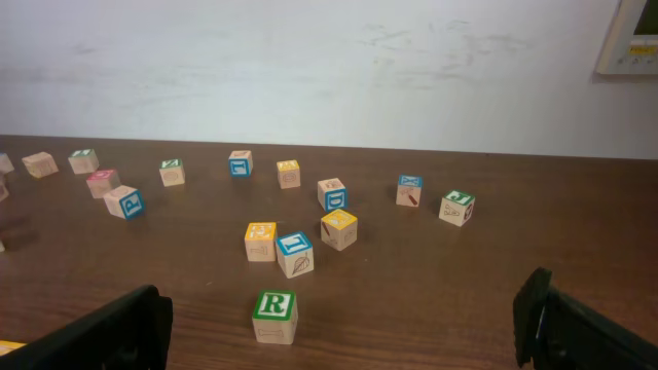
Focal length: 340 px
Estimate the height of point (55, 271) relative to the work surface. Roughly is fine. roughly 0 inches
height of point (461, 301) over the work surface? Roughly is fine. roughly 0 inches
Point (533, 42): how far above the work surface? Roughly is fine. roughly 7 inches
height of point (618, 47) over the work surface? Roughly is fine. roughly 7 inches
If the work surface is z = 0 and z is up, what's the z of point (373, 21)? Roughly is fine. roughly 8 inches
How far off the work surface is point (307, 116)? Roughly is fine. roughly 2 inches
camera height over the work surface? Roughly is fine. roughly 10 inches
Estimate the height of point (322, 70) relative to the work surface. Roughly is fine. roughly 5 inches
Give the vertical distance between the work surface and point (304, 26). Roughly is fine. roughly 8 inches
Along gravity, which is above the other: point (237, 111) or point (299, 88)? point (299, 88)
